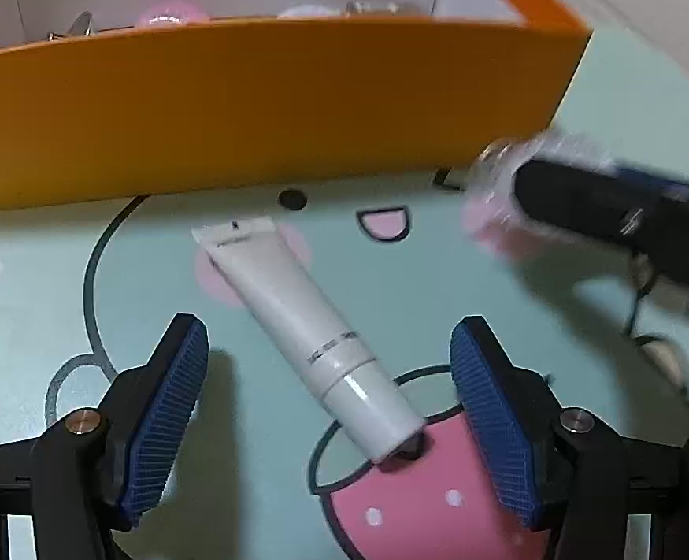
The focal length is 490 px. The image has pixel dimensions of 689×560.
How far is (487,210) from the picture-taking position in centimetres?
15.0

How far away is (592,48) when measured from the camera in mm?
276

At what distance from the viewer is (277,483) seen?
0.389 ft

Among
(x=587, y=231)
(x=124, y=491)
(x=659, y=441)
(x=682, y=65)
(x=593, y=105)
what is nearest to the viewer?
(x=124, y=491)

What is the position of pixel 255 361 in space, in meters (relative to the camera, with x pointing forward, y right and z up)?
(0.136, -0.025, -0.024)

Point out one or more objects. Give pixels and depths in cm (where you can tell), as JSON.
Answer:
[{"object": "orange box", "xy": [242, 101], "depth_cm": 13.7}, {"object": "bubble wrap", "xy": [498, 188]}, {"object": "white tube", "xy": [305, 322], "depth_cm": 12.6}]

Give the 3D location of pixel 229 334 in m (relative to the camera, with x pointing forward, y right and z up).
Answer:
(0.140, -0.033, -0.016)

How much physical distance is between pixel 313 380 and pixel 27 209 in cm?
12.4

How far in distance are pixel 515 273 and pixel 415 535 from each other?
0.309 ft

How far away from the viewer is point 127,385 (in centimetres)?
8.5

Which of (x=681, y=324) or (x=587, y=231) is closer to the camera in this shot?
(x=587, y=231)

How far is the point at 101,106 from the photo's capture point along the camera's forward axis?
12.3 cm

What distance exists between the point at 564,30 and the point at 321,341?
0.126 metres

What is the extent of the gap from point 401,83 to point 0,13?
0.200m

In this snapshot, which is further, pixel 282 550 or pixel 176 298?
pixel 176 298

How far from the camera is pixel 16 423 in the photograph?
0.114 meters

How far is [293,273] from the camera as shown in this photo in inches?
5.37

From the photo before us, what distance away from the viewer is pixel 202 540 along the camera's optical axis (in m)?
0.107
